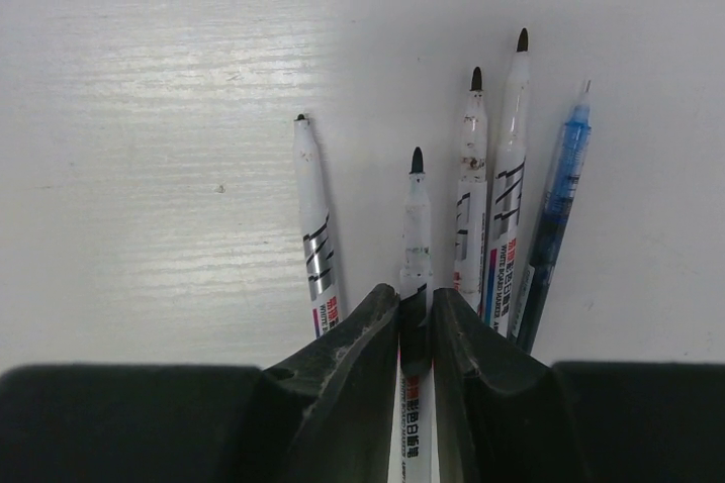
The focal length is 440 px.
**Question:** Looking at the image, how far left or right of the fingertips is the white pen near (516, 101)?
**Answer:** Right by 0.033 m

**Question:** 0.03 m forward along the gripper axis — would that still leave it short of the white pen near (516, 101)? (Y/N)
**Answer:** Y

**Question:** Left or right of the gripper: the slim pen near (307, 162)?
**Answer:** Left

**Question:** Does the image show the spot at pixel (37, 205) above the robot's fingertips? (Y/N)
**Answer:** Y

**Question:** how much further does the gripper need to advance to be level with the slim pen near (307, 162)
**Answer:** About 0.029 m

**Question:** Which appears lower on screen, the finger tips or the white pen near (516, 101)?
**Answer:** The finger tips

